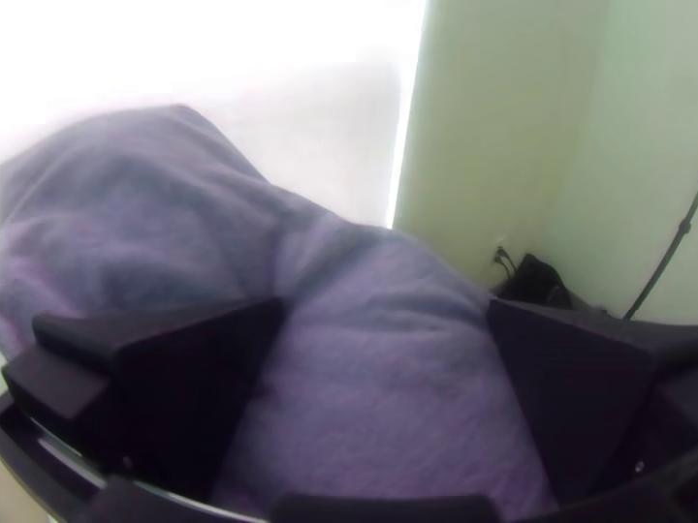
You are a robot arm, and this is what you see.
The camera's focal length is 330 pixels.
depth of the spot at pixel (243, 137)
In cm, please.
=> roughly 47.6 cm
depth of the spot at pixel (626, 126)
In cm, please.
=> roughly 85.9 cm
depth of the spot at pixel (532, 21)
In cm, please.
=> roughly 59.7 cm
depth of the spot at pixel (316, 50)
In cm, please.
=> roughly 44.5 cm
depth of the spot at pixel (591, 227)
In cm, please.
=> roughly 114.8 cm
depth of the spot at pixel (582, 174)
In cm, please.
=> roughly 109.5 cm
